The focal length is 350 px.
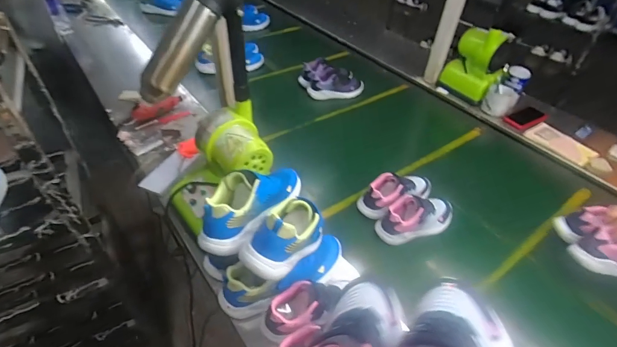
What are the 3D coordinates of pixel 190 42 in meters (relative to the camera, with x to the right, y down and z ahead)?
(-0.196, -0.218, 0.575)

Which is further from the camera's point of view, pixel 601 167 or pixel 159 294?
pixel 159 294

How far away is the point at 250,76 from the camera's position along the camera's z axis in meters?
1.334

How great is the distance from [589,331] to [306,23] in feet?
5.005

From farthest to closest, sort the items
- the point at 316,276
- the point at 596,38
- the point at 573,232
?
the point at 596,38 > the point at 573,232 > the point at 316,276

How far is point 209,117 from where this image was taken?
2.451ft

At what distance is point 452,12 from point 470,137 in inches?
15.63

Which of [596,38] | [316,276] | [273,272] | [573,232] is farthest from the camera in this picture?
[596,38]

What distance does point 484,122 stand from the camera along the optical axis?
1161 millimetres

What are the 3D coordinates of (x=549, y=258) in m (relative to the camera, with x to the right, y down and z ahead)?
(0.554, 0.195, 0.797)

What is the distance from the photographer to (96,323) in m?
1.040

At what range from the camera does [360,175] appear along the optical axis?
1.631 m

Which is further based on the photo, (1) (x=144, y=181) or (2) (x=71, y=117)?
(2) (x=71, y=117)

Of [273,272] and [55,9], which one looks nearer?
[273,272]

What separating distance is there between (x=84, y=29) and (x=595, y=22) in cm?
210.8

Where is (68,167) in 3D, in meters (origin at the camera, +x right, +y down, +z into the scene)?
(-0.555, -0.015, 0.800)

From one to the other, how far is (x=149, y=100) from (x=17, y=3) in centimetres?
117.5

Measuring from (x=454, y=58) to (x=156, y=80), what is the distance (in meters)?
1.045

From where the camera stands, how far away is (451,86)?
1.225 m

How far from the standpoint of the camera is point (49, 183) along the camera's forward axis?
0.611m

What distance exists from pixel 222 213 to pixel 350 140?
1.105 m

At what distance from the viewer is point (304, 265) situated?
668 millimetres

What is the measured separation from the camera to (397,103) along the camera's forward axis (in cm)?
137.1
